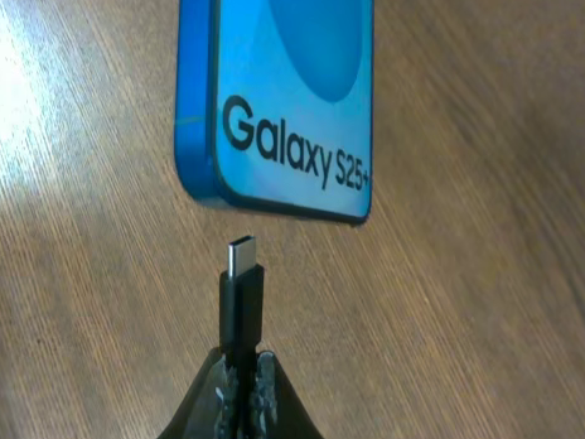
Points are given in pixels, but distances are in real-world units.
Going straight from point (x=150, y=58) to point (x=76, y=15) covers six centimetres.
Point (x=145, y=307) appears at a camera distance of twenty-two centimetres.
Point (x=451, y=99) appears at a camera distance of twenty-five centimetres.
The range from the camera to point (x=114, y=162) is twenty-three centimetres.
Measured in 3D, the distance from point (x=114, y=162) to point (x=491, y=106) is twenty-three centimetres.
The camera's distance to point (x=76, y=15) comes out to twenty-five centimetres.
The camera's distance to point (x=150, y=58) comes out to twenty-four centimetres.
